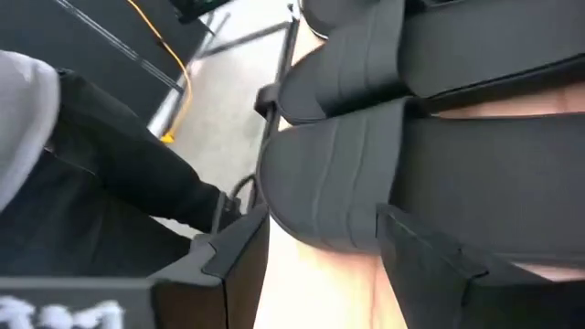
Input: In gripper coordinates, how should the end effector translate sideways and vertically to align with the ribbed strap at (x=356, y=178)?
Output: You'd move 0.032 metres to the right and 0.024 metres down.
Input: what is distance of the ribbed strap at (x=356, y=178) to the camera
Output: Estimated at 0.203 metres.
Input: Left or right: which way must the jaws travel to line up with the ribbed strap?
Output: Looks like right.
